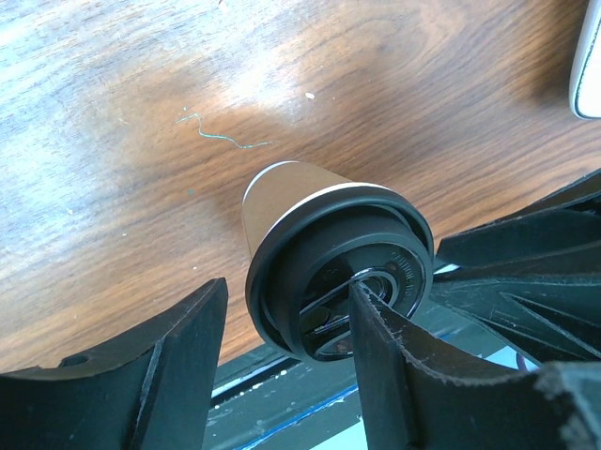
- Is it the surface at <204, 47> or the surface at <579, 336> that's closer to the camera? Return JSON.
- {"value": "surface at <579, 336>"}
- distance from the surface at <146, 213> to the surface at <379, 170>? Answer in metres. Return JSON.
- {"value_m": 0.155}
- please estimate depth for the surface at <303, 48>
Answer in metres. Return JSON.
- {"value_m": 0.206}
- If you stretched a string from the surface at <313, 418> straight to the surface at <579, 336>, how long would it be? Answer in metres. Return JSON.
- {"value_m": 0.262}
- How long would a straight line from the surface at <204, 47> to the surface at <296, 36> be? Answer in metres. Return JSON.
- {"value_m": 0.051}
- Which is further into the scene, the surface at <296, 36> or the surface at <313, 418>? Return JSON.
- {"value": "surface at <313, 418>"}
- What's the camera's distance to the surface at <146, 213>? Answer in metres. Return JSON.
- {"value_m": 0.217}
